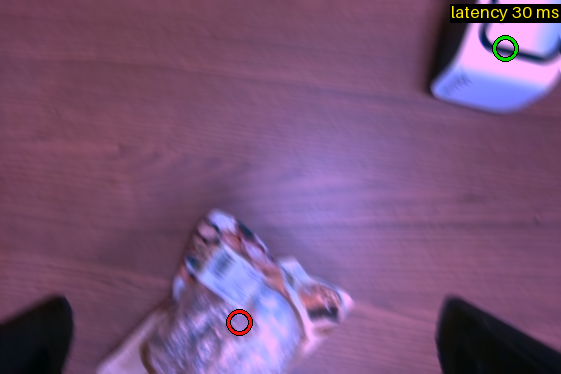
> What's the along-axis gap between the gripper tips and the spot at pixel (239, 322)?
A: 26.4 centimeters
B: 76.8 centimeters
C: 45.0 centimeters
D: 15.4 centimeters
D
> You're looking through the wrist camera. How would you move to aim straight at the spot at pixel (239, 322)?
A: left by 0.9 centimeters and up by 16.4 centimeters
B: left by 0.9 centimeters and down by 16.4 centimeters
B
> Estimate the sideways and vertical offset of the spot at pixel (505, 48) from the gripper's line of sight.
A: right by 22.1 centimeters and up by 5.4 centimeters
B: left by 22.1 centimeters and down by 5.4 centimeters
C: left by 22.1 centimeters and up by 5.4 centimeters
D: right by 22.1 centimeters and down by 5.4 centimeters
A
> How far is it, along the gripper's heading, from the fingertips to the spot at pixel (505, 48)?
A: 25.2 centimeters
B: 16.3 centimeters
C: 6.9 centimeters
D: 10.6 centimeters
A
